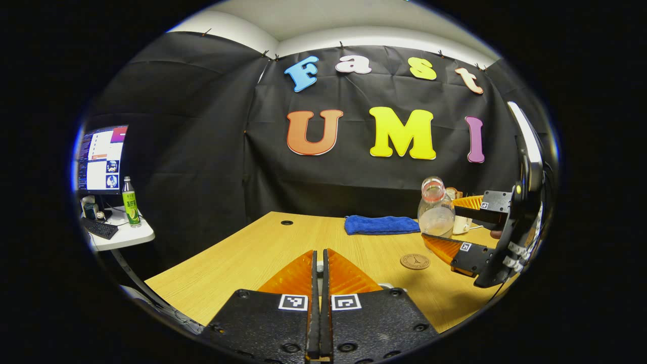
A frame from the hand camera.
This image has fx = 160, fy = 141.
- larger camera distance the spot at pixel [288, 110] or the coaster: The spot at pixel [288, 110].
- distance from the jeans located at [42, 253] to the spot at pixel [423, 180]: Jeans not visible.
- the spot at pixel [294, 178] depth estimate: 32.3 in.
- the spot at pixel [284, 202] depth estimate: 34.1 in.
